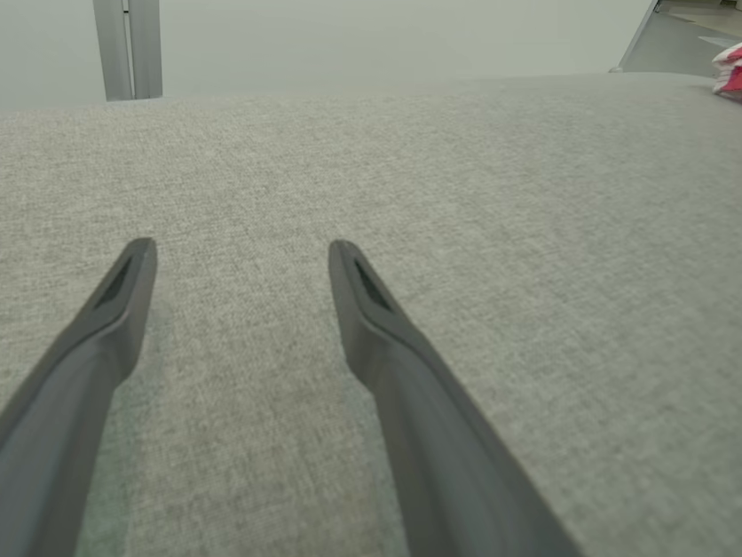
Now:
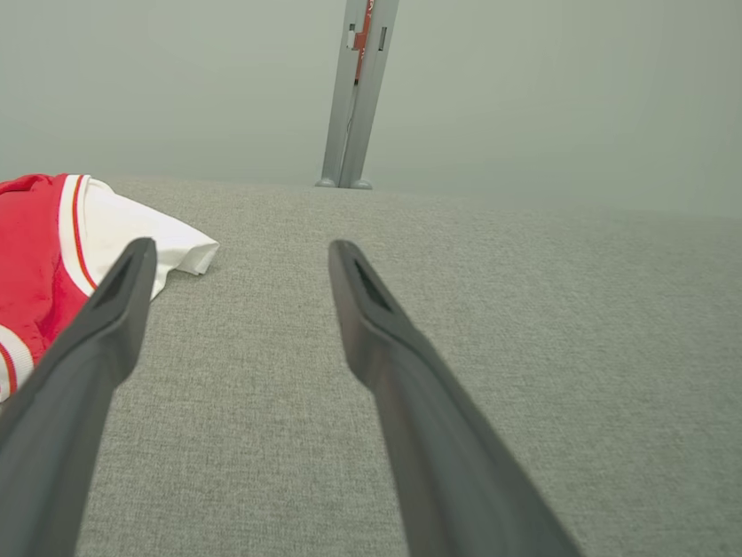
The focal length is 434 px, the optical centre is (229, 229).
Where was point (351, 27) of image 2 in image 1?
out of view
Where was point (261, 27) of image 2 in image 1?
out of view
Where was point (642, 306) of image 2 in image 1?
[647, 241]
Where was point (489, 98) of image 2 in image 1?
out of view
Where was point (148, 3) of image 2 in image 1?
out of view
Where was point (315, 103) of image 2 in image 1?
out of view
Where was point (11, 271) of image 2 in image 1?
out of view
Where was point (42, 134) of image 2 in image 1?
out of view
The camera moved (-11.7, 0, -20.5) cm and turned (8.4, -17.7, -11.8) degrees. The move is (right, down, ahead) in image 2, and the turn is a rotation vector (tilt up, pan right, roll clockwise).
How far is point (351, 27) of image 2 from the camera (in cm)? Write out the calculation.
In image 1: out of view, so can't triangulate
Depth by eye ≈ 67.0 cm
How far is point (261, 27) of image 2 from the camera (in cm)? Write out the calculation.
In image 1: out of view, so can't triangulate
Depth by eye ≈ 67.2 cm
